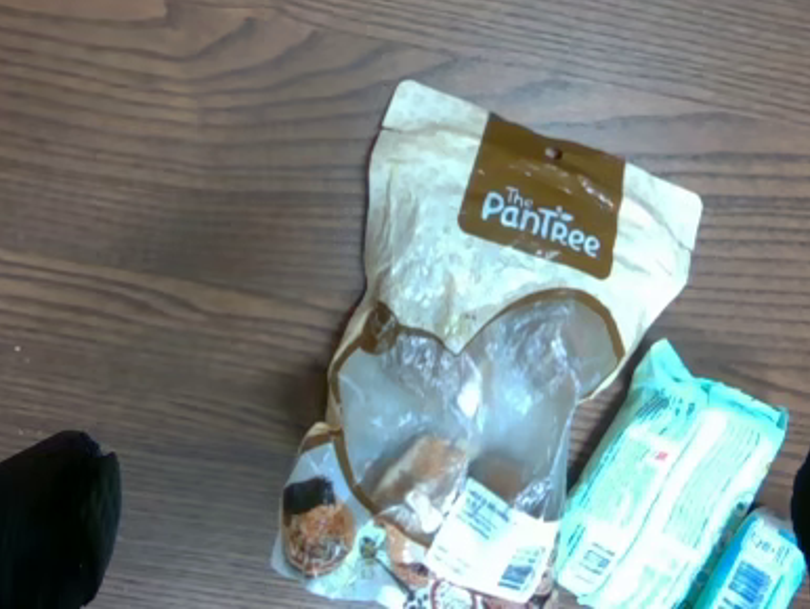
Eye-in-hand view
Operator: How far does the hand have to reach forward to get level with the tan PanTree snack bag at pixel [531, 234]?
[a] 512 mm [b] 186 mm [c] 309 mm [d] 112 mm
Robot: [b]
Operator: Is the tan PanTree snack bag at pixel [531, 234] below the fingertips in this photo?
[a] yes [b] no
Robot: [b]
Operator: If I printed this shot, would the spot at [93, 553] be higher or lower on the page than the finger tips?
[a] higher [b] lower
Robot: [b]
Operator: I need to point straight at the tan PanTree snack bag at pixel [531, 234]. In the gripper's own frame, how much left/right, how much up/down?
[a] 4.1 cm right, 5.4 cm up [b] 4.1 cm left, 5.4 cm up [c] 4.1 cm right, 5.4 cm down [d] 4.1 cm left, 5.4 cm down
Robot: [c]
